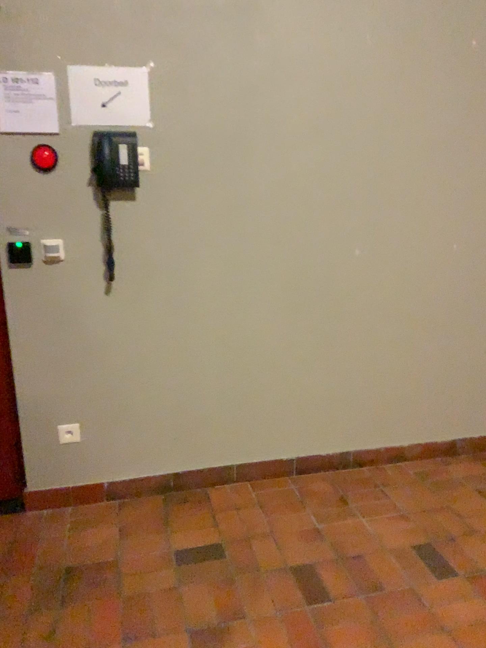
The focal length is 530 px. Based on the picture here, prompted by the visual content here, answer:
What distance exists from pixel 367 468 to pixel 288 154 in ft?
5.10

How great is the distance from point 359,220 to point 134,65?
1.14 metres

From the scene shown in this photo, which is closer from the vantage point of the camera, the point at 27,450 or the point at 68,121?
the point at 68,121

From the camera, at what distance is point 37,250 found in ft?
6.84

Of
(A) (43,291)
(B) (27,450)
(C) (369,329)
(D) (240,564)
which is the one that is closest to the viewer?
(D) (240,564)

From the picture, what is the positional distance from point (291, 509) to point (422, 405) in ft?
2.96

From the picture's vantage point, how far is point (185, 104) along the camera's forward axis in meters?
2.11

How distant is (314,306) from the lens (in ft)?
8.05

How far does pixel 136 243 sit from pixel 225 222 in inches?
15.0

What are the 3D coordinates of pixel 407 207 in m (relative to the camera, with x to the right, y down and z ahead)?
(0.76, -0.50, 2.45)

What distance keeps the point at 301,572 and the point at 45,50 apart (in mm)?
2126

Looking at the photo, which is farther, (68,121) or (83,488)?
(83,488)

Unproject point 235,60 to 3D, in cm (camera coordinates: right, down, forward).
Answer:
(-3, -101, 211)

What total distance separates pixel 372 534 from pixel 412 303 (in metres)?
1.07

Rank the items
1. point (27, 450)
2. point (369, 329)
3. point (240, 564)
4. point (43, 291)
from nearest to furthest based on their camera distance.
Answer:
point (240, 564), point (43, 291), point (27, 450), point (369, 329)

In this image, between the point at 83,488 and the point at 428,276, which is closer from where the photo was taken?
the point at 83,488

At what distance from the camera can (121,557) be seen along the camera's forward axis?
6.72 ft

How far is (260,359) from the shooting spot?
8.06 feet

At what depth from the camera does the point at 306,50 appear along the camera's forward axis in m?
2.17

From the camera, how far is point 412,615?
70.4 inches

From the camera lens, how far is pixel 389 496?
8.02 feet

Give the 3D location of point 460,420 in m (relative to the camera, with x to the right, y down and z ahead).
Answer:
(1.16, 0.55, 2.83)

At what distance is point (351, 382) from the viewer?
2.61 m
